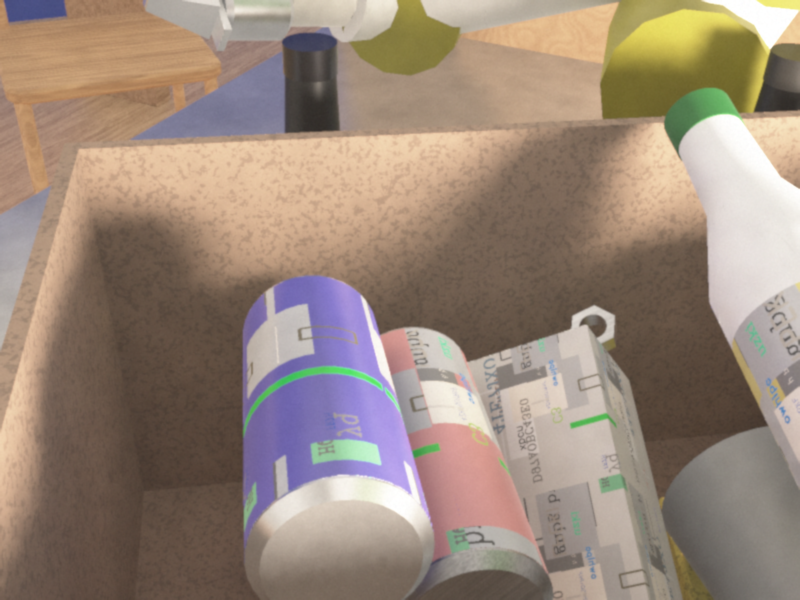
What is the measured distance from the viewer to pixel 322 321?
0.321 m

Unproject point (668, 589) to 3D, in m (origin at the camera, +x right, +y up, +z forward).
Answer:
(0.109, -0.117, 0.371)

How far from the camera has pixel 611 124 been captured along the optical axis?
1.454ft

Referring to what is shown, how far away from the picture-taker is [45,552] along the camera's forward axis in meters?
0.299

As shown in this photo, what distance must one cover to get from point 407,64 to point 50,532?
1.838 ft

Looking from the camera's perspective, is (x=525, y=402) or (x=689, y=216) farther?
(x=689, y=216)

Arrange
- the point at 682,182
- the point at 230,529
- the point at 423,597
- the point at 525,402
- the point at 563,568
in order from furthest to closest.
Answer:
the point at 230,529 > the point at 682,182 > the point at 525,402 > the point at 563,568 > the point at 423,597

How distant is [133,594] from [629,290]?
0.306m

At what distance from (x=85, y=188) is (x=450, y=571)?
0.248 meters

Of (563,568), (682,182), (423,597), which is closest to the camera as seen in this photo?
(423,597)

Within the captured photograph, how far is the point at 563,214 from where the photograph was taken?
468 millimetres

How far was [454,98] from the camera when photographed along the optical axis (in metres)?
1.023

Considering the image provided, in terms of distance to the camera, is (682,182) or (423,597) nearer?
(423,597)

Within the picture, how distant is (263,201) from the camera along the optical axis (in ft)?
1.430

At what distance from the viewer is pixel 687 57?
0.561m

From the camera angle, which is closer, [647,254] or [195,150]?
[195,150]

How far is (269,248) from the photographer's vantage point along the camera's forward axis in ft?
1.481

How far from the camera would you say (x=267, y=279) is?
461 mm

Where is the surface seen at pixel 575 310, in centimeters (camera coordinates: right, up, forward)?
(9.7, -0.6, 50.5)

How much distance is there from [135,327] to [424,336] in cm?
16.8

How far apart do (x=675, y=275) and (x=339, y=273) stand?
0.185m

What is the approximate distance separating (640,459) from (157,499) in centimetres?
27.7

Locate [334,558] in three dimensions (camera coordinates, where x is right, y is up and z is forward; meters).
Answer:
(-0.018, -0.070, 0.250)
